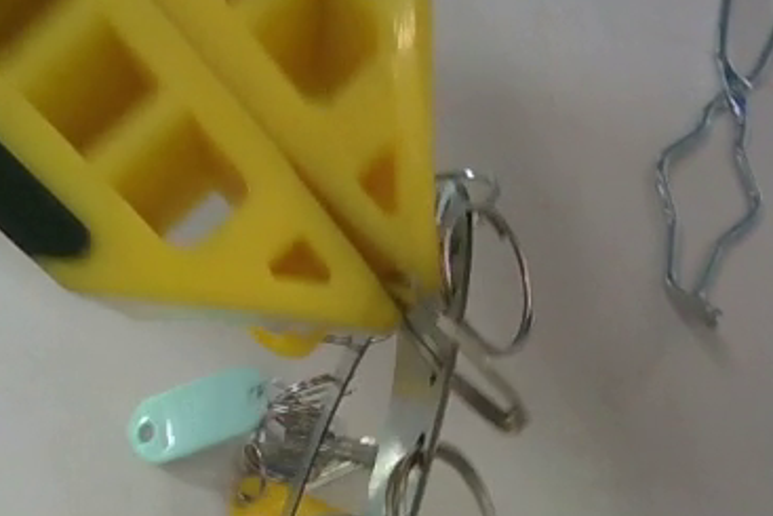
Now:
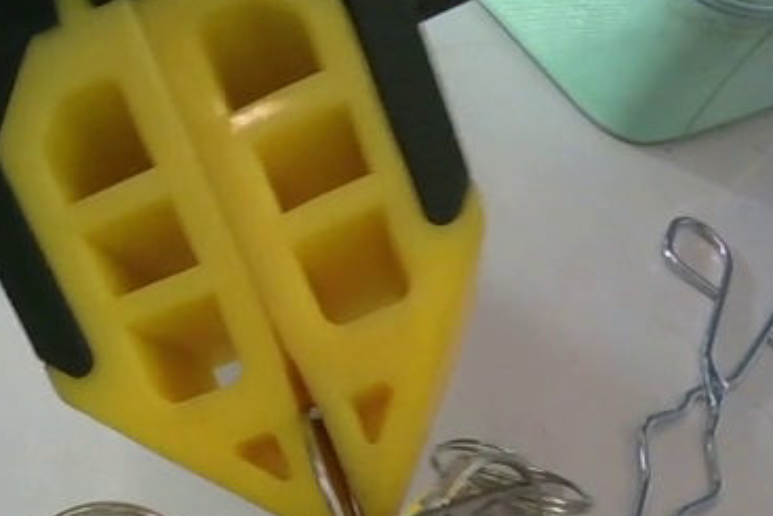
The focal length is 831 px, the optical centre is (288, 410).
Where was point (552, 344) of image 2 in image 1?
[542, 106]
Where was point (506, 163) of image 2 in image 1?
out of view
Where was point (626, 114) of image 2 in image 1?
out of view
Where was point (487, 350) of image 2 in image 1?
[471, 138]
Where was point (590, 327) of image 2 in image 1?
[581, 71]
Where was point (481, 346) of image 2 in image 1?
[463, 136]
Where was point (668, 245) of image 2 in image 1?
out of view
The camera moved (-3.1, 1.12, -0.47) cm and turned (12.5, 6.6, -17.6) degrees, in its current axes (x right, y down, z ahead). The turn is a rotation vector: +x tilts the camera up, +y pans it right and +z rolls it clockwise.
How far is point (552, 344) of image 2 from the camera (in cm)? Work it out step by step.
Same point in image 1: (542, 106)
Lens distortion: small
Without the rotation = (542, 106) rotated by (-12.5, -6.6, 17.6) degrees = (480, 372)
Parallax in x = 480 - 552 = -72 px
Pixels from centre = 480 - 288 = 192 px
Depth = (focal length × move right - pixels from centre × move ahead) / parallax = (831 × (-3.1) - 192 × (-0.47)) / (-72) = (-2576.1 - (-90.24)) / (-72) = -2485.86 / (-72) = 34.5 cm
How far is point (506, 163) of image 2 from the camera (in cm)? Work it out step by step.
Same point in image 1: out of view, so can't triangulate
Depth by eye ≈ 40.5 cm
